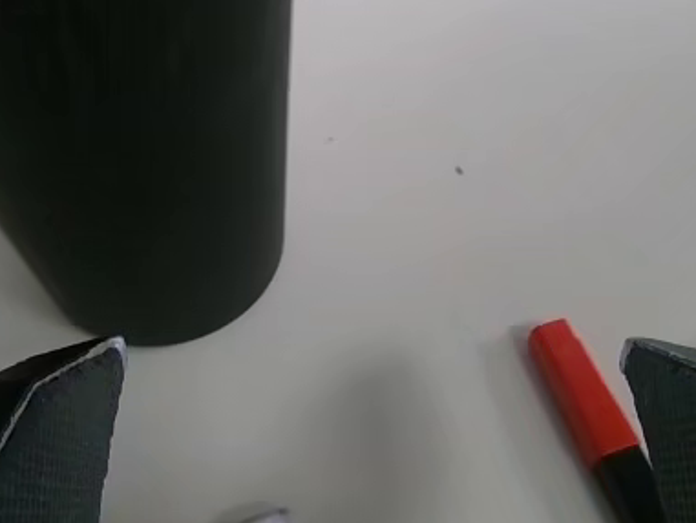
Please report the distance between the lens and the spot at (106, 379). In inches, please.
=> 3.8
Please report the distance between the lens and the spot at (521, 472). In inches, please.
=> 5.8
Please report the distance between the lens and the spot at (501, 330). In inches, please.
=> 6.5
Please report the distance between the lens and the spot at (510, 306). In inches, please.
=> 6.7
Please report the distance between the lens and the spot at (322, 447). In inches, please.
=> 5.8
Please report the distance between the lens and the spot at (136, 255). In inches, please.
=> 5.0
